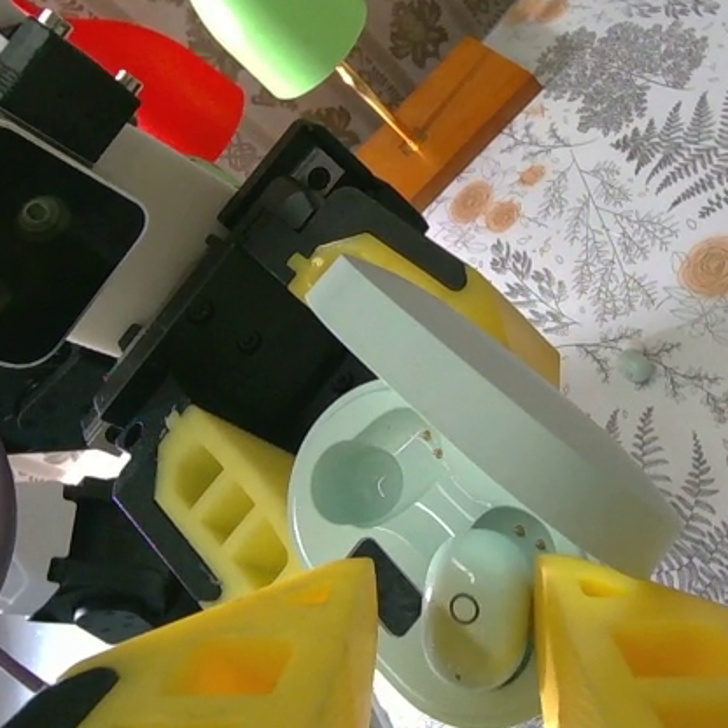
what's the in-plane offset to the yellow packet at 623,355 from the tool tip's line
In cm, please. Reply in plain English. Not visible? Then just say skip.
skip
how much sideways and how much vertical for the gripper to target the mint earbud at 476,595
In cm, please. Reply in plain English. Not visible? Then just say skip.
The in-plane displacement between the gripper axis and the mint earbud at 476,595 amounts to 0.3 cm right and 0.2 cm down.
